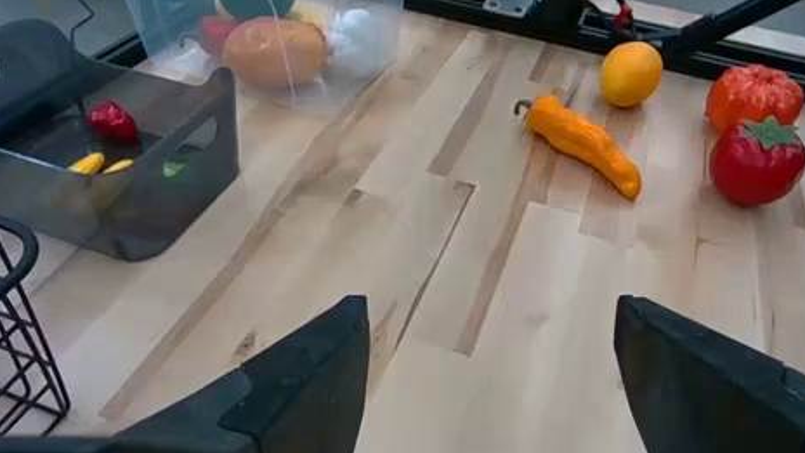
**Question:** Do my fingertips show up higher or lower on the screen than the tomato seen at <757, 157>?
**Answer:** lower

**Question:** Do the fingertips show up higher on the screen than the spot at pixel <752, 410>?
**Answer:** yes

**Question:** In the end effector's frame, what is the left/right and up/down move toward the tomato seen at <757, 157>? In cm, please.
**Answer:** right by 22.9; down by 4.5

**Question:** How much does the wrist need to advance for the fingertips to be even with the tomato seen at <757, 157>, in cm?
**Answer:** 32.3

